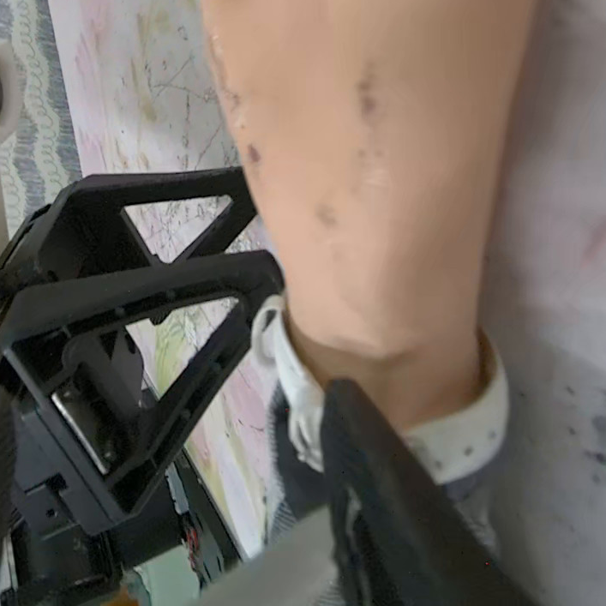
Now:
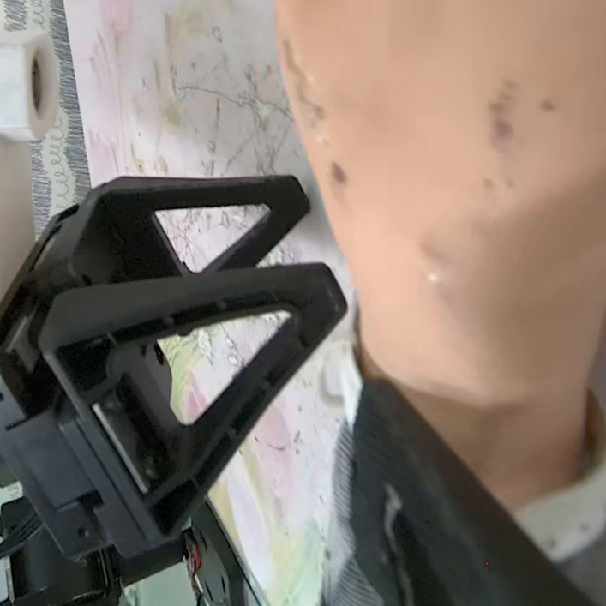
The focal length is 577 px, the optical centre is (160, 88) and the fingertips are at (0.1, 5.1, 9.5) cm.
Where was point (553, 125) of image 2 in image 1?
[407, 100]
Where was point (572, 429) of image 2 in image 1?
[464, 372]
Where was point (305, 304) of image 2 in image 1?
[250, 290]
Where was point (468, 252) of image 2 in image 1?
[352, 216]
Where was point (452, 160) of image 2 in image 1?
[335, 135]
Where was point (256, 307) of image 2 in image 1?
[204, 295]
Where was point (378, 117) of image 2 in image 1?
[280, 100]
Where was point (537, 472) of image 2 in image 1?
[433, 411]
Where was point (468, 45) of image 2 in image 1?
[342, 32]
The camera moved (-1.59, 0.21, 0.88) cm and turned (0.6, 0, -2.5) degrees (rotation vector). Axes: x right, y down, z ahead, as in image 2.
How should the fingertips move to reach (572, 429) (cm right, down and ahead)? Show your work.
Match in image 1: (464, 372)
Lens distortion: small
Corrected for the turn = (464, 372) rotated by (-0.6, 0, 2.5) degrees = (453, 393)
Parallax in x = 453 - 572 = -119 px
Pixels from centre = 453 - 160 = 293 px
Depth = (focal length × move right - pixels from centre × move ahead) / parallax = (577 × (-1.59) - 293 × 0.88) / (-119) = (-917.43 - 257.84) / (-119) = -1175.27 / (-119) = 9.9 cm
Right of the camera ≈ 7.1 cm
Down from the camera ≈ 5.5 cm
Offset = (right, down, depth) - fingertips = (7.1, 5.5, 9.9) - (0.1, 5.1, 9.5) = (7.0, 0.4, 0.4) cm
Between the fingers? no
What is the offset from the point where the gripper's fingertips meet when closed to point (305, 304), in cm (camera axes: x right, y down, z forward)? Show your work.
Match in image 1: (250, 290)
Lens distortion: small
Corrected for the turn = (250, 290) rotated by (-0.6, 0, 2.5) degrees = (241, 301)
Parallax in x = 241 - 305 = -64 px
Pixels from centre = 241 - 160 = 81 px
Depth = (focal length × move right - pixels from centre × move ahead) / parallax = (577 × (-1.59) - 81 × 0.88) / (-64) = (-917.43 - 71.28) / (-64) = -988.71 / (-64) = 15.4 cm
Right of the camera ≈ 3.9 cm
Down from the camera ≈ 5.4 cm
Offset = (right, down, depth) - fingertips = (3.9, 5.4, 15.4) - (0.1, 5.1, 9.5) = (3.8, 0.3, 5.9) cm
Between the fingers? no
